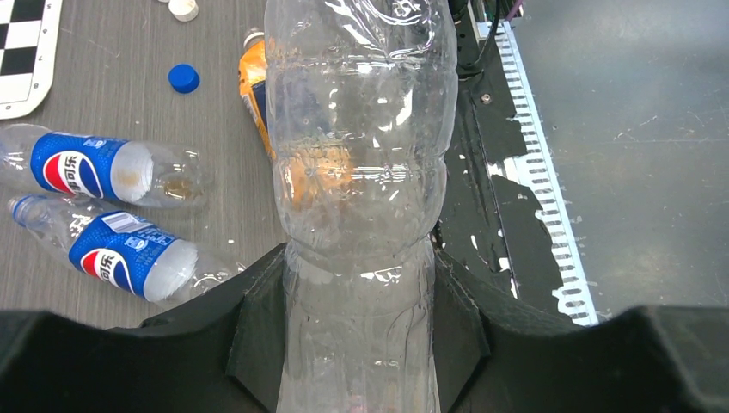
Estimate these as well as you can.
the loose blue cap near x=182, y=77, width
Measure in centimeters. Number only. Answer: 3.1
